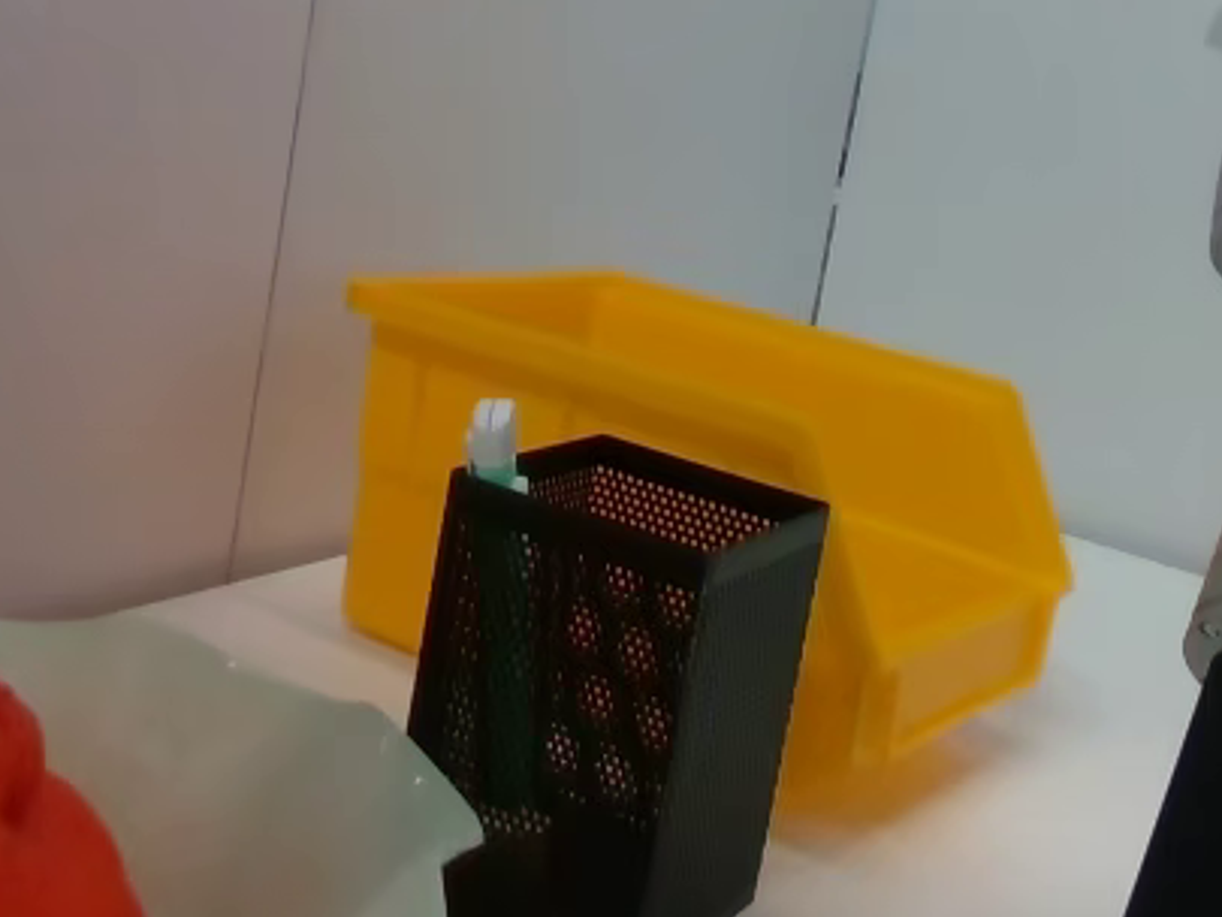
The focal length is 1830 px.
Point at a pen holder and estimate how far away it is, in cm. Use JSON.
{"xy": [620, 607], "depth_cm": 42.2}
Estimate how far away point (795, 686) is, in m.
0.518
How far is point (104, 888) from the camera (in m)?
0.361
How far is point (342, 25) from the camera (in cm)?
65.4
